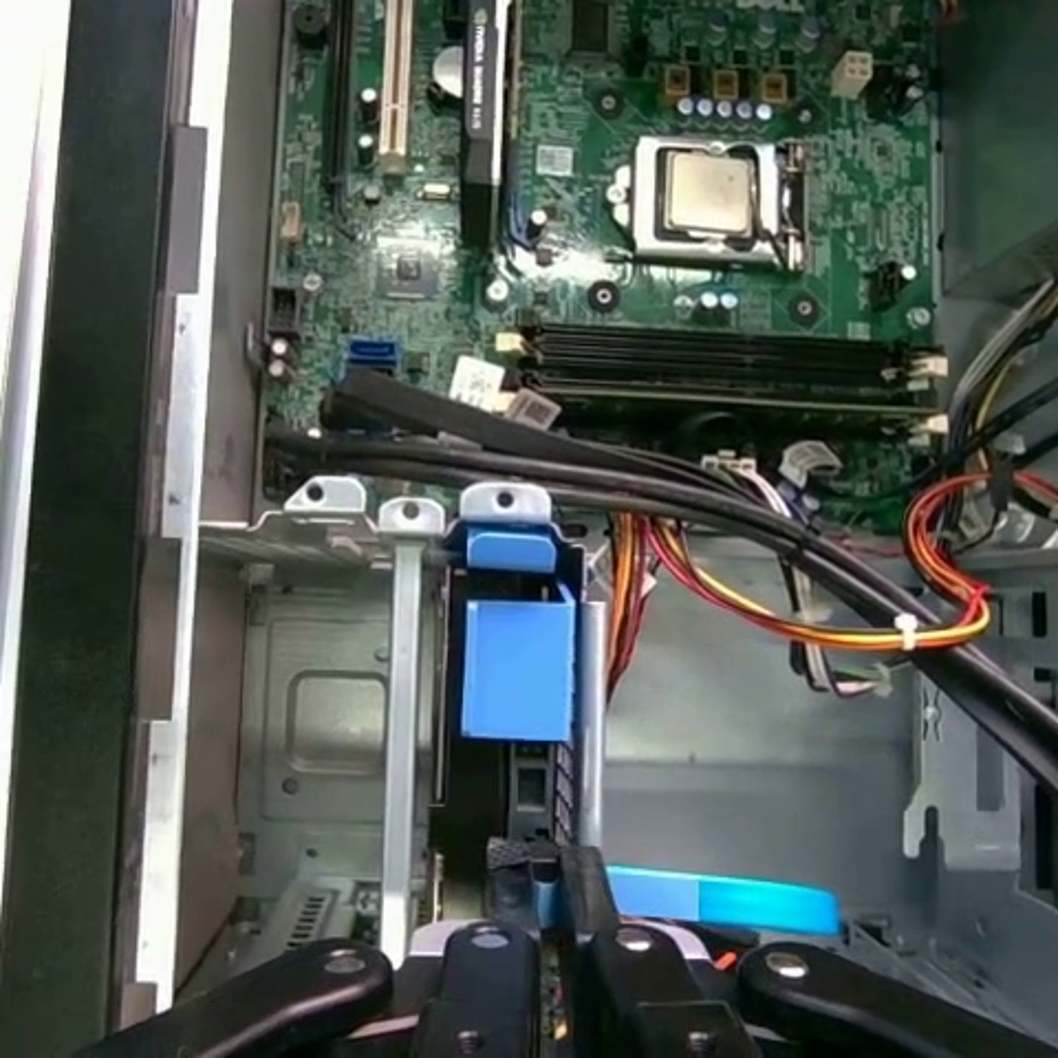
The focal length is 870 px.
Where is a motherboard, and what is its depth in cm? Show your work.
Position in the image: (638, 214)
Endpoints: (274, 261), (933, 261)
Apparent size = 933 - 274 = 659 px
True size ≈ 24.5 cm
Distance from the camera = focal length * true size / apparent size = 870 * 24.5 / 659 = 32.3 cm
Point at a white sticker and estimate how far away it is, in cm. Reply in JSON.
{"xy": [549, 159], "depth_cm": 32.0}
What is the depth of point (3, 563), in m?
0.316
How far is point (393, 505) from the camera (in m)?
0.166
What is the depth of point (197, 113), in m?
0.160
